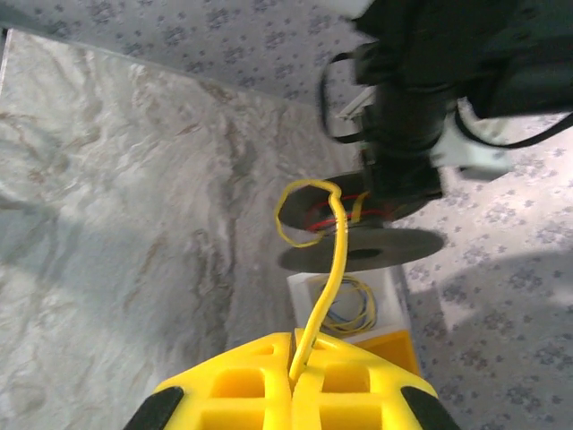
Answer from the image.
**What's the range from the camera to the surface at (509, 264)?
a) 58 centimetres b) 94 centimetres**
a

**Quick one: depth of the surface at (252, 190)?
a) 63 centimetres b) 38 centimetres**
a

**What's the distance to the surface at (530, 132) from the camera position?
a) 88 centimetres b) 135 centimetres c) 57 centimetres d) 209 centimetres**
c

